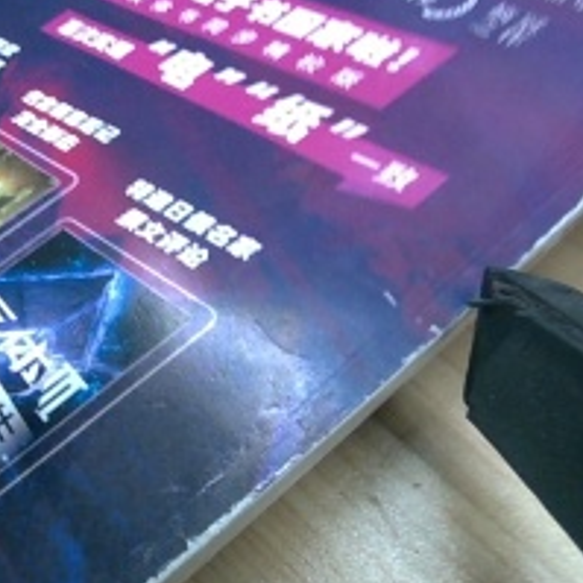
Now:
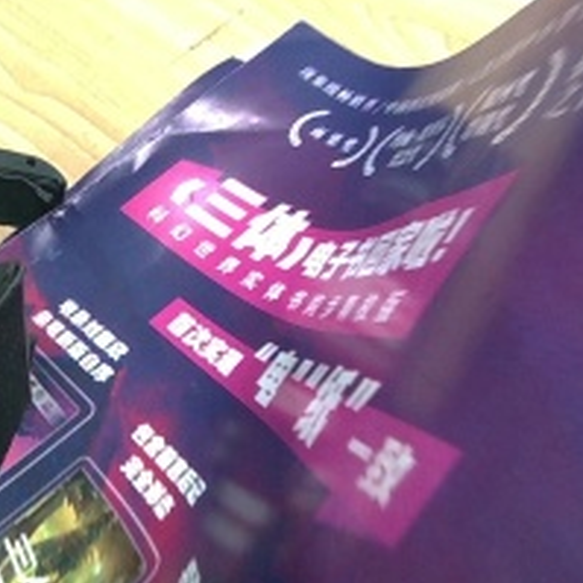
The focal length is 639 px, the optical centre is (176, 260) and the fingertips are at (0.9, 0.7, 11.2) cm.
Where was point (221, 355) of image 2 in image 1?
[110, 45]
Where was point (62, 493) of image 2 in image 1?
out of view
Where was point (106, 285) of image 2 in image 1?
[1, 10]
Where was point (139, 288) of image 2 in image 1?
[31, 8]
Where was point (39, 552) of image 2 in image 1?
out of view
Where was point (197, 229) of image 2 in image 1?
out of view
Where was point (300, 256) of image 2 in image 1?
out of view
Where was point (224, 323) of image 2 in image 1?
[112, 24]
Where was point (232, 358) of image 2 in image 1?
[123, 47]
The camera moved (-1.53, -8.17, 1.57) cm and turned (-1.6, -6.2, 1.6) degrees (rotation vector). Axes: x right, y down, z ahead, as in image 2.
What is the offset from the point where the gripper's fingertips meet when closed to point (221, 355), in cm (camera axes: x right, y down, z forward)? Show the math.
Same point in image 1: (110, 45)
Lens distortion: small
Without the rotation = (110, 45) rotated by (1.6, 6.2, -1.6) degrees = (173, 27)
Disparity in y = 27 - 355 = -328 px
Pixels from centre = 27 - 260 = -233 px
Depth = (focal length * move down - pixels from centre * move ahead) / disparity = (639 * (-8.17) - (-233) * 1.57) / (-328) = (-5220.63 - (-365.81)) / (-328) = -4854.82 / (-328) = 14.8 cm
Right of the camera = (x - centre x) * depth / focal length = (221 - 176) * 14.8 / 639 = 1.0 cm
Down from the camera = (y - centre y) * depth / focal length = (355 - 260) * 14.8 / 639 = 2.2 cm
Offset = (right, down, depth) - fingertips = (1.0, 2.2, 14.8) - (0.9, 0.7, 11.2) = (0.1, 1.5, 3.6) cm
Between the fingers? no
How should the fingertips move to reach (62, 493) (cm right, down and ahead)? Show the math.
Same point in image 1: out of view, so can't triangulate
Estimated depth ≈ 14.2 cm
Right of the camera = (x - centre x) * depth / focal length = (62 - 176) * 14.2 / 639 = -2.5 cm
Down from the camera = (y - centre y) * depth / focal length = (493 - 260) * 14.2 / 639 = 5.2 cm
Offset = (right, down, depth) - fingertips = (-2.5, 5.2, 14.2) - (0.9, 0.7, 11.2) = (-3.4, 4.5, 3.0) cm
Between the fingers? no
